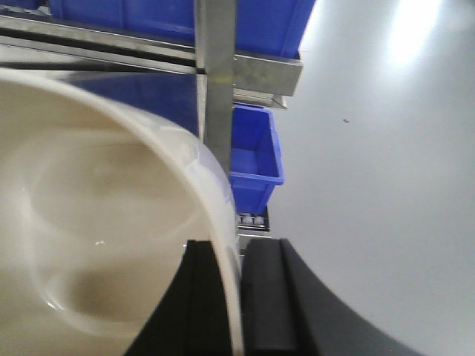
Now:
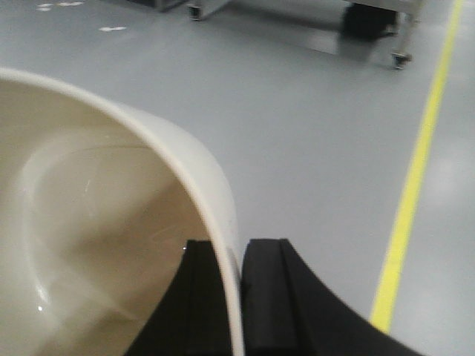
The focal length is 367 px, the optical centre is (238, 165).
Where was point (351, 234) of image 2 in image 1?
[353, 239]
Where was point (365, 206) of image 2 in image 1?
[368, 210]
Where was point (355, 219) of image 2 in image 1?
[357, 224]
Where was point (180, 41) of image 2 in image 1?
hidden
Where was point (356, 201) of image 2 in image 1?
[359, 205]
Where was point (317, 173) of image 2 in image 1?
[318, 177]
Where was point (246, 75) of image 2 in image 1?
hidden
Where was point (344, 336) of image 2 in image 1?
on the gripper
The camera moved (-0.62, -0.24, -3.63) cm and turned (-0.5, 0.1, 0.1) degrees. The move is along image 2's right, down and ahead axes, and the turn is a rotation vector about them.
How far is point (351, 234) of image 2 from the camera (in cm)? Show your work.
Match in image 1: (353, 239)
Lens distortion: small
With the camera's turn undone = (353, 239) rotated by (0.5, -0.1, -0.1) degrees = (352, 235)
Shift in x = 352 − 351 = 1 px, too small to triangulate
Estimated depth ≈ 131.9 cm
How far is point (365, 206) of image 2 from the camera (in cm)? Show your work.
Match in image 1: (368, 210)
Lens distortion: small
With the camera's turn undone = (368, 210) rotated by (0.5, -0.1, -0.1) degrees = (367, 206)
Shift in x = 367 − 365 = 2 px, too small to triangulate
Estimated depth ≈ 141.7 cm
